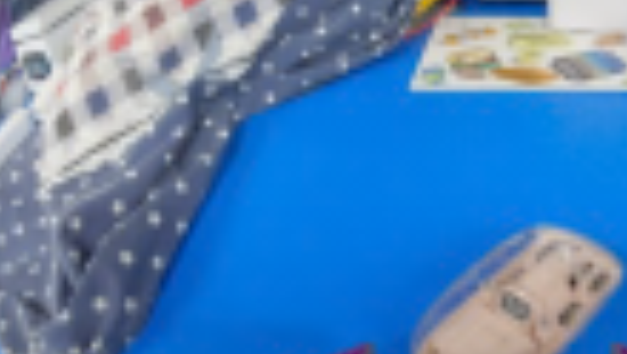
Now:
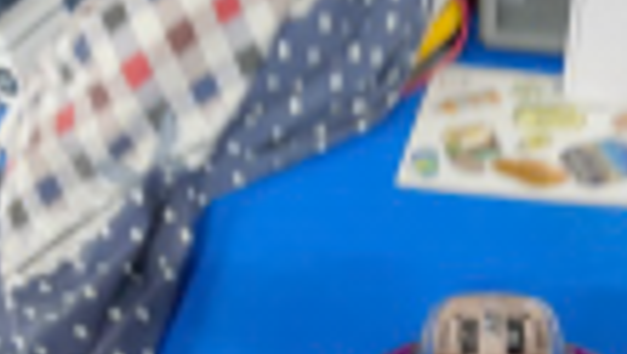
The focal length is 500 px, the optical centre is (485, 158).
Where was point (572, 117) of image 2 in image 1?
[559, 39]
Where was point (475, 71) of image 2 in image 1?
[473, 16]
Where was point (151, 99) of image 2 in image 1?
[200, 19]
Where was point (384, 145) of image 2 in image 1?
[398, 66]
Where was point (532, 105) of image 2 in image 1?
[524, 35]
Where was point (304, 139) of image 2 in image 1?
[329, 62]
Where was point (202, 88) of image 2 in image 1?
[243, 12]
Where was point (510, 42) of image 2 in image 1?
out of view
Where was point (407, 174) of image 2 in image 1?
[418, 83]
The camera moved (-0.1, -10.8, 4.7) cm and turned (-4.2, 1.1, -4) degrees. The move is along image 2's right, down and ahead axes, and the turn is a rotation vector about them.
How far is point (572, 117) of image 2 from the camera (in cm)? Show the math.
Same point in image 1: (559, 39)
Lens distortion: small
Corrected for the turn = (559, 39) rotated by (4.2, -1.1, 4) degrees = (560, 5)
Disparity in y = 5 − 117 = -112 px
Pixels from centre = 5 − 158 = -153 px
Depth = (focal length × move down − pixels from centre × move ahead) ÷ disparity = (500 × (-10.8) − (-153) × 4.7) ÷ (-112) = (-5400 − (-719.1)) ÷ (-112) = -4680.9 ÷ (-112) = 41.8 cm
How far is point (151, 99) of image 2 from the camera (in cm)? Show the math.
Same point in image 1: (200, 19)
Lens distortion: too large to triangulate
Estimated depth ≈ 26.7 cm
